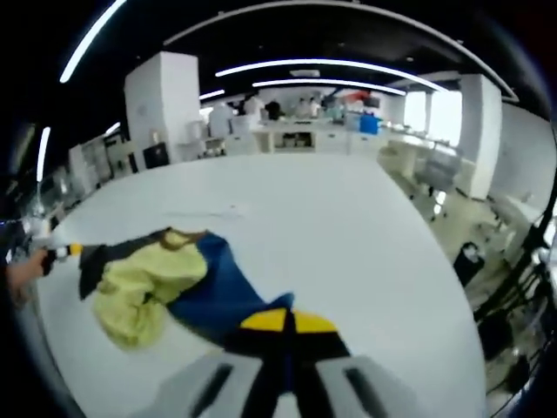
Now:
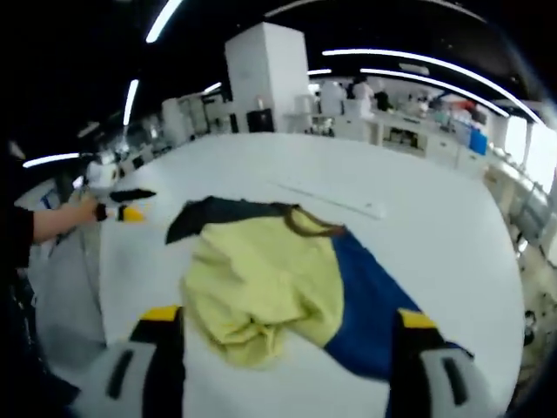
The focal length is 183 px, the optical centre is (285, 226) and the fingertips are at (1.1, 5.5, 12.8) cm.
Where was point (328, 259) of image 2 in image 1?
[193, 260]
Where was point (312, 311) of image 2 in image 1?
[180, 302]
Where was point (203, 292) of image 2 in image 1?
[106, 313]
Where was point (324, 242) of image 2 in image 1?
[190, 248]
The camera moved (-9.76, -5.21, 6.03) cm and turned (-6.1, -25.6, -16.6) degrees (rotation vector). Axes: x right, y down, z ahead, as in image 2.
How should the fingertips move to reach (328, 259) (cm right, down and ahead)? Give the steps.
Same point in image 1: (193, 260)
Lens distortion: too large to triangulate
Depth ≈ 28.0 cm
Right of the camera ≈ 6.8 cm
Down from the camera ≈ 5.3 cm
Offset = (right, down, depth) - fingertips = (6.8, 5.3, 28.0) - (1.1, 5.5, 12.8) = (5.7, -0.2, 15.2) cm
If I closed now, would that point be between the fingertips? no
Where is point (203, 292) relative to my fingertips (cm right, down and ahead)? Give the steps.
Same point in image 1: (106, 313)
Lens distortion: too large to triangulate
Depth ≈ 22.3 cm
Right of the camera ≈ -11.3 cm
Down from the camera ≈ 9.1 cm
Offset = (right, down, depth) - fingertips = (-11.3, 9.1, 22.3) - (1.1, 5.5, 12.8) = (-12.4, 3.6, 9.5) cm
If I closed now, would that point be between the fingertips? no
